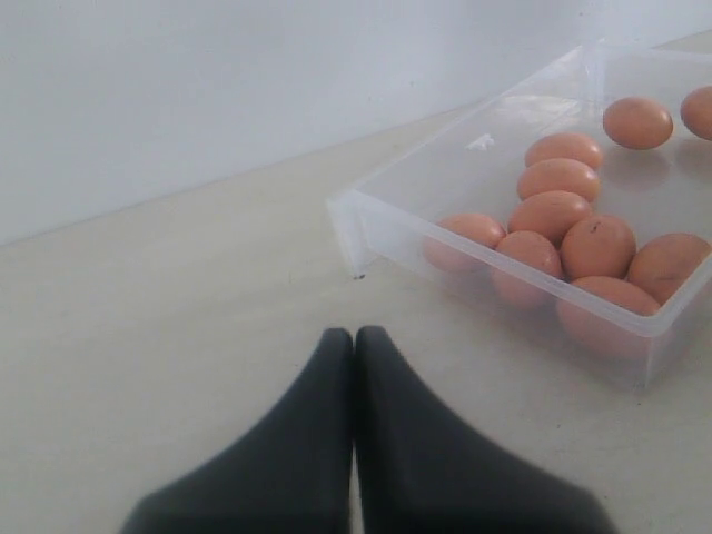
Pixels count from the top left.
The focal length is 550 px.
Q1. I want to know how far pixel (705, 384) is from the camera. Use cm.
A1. Around 25.8 centimetres.

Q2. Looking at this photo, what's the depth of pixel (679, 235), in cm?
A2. 28.8 centimetres or so.

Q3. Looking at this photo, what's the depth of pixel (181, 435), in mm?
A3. 307 millimetres from the camera.

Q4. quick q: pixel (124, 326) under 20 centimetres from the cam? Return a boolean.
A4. false

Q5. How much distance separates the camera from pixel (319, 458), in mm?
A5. It's about 66 millimetres away.

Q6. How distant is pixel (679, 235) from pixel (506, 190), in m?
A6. Roughly 0.144 metres in a straight line.

